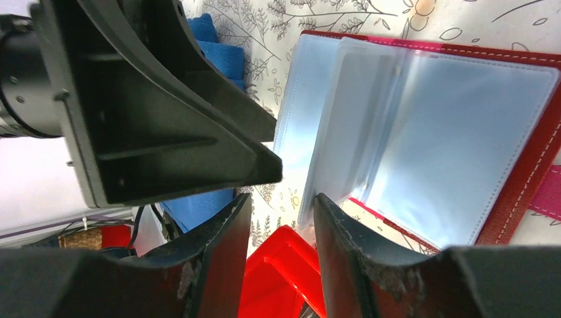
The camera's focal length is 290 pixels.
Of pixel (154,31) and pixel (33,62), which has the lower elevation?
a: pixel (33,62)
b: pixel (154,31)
b
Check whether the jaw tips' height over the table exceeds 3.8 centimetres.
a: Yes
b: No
a
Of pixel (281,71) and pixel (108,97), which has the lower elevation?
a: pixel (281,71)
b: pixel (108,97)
a
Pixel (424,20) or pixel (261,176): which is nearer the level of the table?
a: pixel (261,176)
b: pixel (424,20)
b
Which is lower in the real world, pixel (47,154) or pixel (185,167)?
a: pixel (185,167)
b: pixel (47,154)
a
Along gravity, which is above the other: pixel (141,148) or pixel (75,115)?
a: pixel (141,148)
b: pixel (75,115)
b
